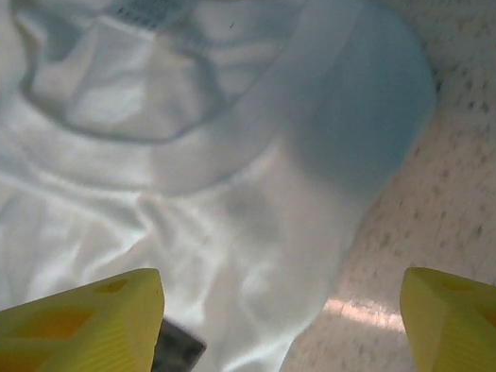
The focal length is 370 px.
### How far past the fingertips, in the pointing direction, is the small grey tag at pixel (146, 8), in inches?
4.6 inches

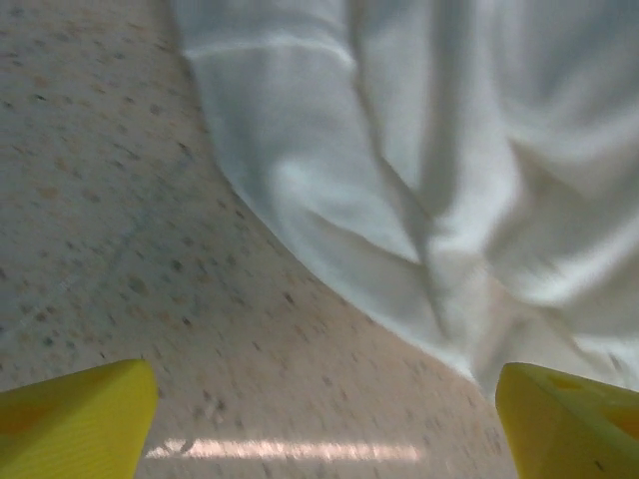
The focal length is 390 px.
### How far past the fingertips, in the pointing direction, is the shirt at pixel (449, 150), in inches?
2.0 inches

